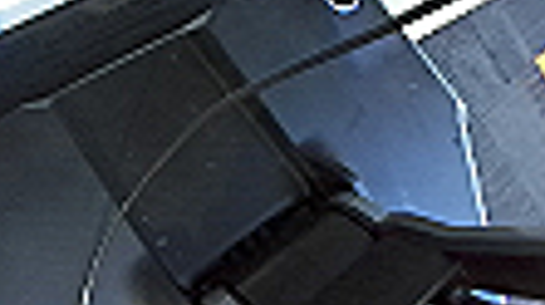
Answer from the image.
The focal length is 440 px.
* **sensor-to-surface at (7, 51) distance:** 25.5 inches
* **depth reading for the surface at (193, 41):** 21.0 inches
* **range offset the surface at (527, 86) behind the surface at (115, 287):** 27.0 inches
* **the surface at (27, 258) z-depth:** 14.6 inches
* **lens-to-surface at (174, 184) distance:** 18.4 inches
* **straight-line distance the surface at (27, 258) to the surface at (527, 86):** 43.2 inches
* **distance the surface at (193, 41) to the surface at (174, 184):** 7.2 inches
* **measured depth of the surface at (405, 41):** 23.3 inches
